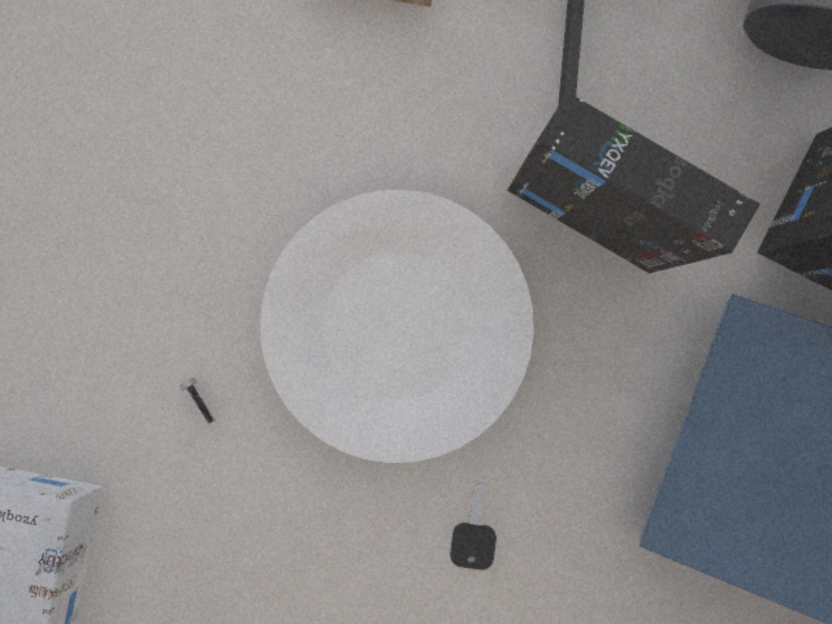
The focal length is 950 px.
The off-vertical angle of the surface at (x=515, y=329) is 59 degrees.
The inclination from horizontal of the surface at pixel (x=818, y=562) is 15 degrees.
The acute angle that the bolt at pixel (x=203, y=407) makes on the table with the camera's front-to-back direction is 32 degrees.
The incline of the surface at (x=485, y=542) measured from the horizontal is 0 degrees.
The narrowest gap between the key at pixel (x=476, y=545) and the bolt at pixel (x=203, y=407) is 145 mm.
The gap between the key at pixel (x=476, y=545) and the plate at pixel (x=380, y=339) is 31 mm.
